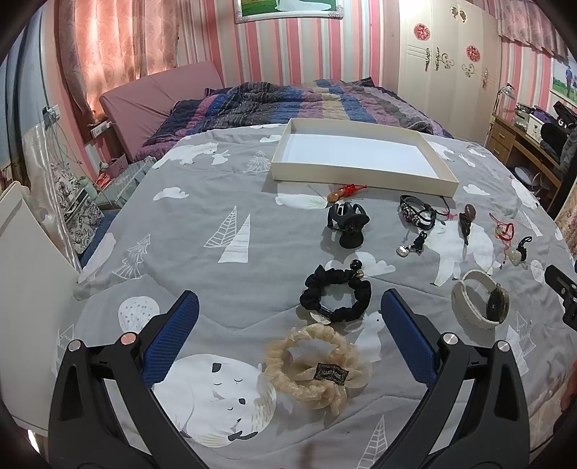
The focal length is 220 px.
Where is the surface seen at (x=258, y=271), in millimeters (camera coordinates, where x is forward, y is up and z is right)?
(239, -45, -32)

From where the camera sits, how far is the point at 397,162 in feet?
1.31

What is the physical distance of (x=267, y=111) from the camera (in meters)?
1.39

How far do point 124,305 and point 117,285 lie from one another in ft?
0.12

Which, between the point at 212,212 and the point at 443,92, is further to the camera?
the point at 443,92

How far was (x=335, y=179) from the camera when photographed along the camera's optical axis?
340mm

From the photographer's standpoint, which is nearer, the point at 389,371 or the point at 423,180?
the point at 389,371

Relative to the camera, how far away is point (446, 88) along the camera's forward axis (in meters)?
1.71

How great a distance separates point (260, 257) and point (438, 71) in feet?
9.37

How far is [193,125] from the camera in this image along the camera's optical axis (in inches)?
53.81

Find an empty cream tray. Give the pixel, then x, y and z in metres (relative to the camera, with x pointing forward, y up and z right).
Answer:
(364,178), at (0.329, 0.081, 0.120)

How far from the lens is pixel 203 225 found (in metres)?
0.29

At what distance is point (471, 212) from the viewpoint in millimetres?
283

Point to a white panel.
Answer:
(25, 288)

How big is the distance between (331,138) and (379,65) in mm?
2791

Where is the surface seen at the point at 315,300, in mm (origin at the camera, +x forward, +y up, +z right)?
(200, -65, 26)

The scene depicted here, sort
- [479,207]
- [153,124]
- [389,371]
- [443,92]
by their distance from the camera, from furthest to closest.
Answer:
[443,92]
[153,124]
[479,207]
[389,371]

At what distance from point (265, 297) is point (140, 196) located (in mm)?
329

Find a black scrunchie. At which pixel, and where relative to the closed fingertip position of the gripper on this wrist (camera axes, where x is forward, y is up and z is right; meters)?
[335, 297], offset (0.083, -0.032, 0.047)

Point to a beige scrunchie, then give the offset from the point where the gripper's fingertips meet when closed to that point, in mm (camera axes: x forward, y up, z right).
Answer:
[317,367], offset (23, -76, 24)

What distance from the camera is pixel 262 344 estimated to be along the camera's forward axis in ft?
0.60
